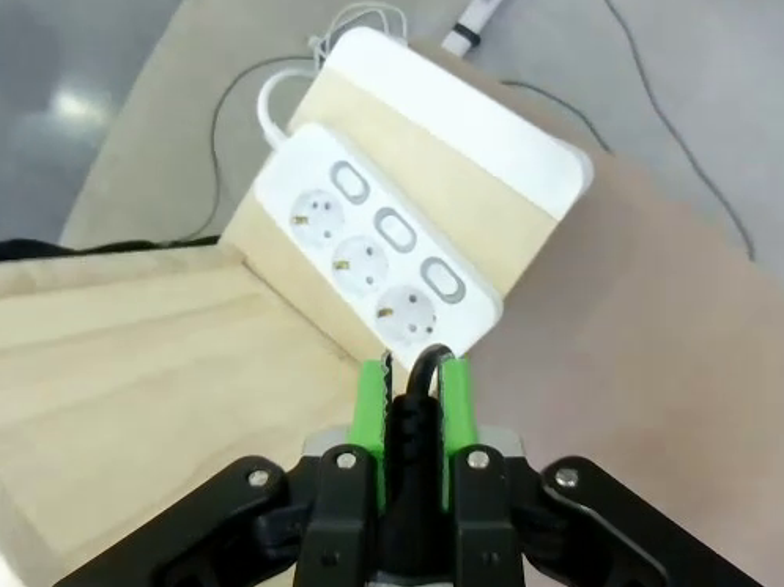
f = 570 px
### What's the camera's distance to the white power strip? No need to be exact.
It's roughly 35 centimetres from the lens.

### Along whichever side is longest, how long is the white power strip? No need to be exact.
close to 18 centimetres

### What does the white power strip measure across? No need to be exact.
Around 7 centimetres, I'd say.

